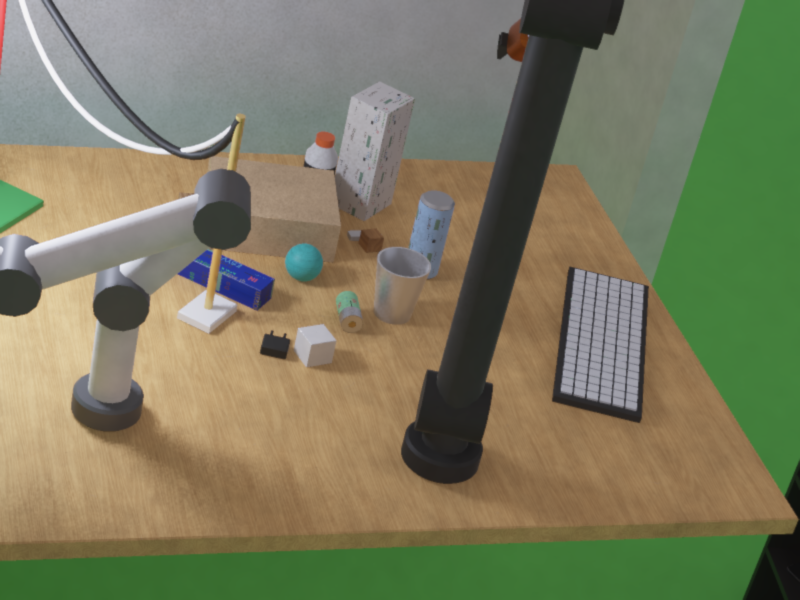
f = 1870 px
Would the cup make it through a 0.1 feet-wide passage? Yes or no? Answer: no
